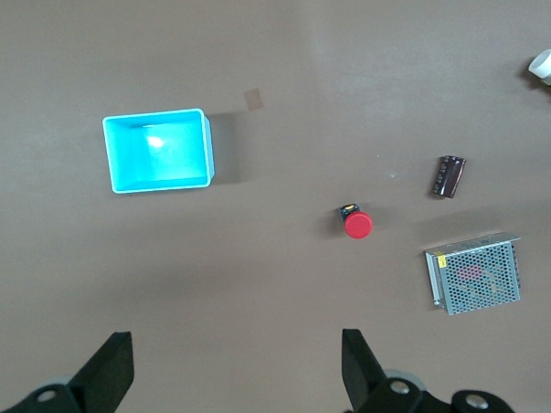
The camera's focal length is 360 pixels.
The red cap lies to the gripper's right.
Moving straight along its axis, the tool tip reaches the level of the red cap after 33 cm.
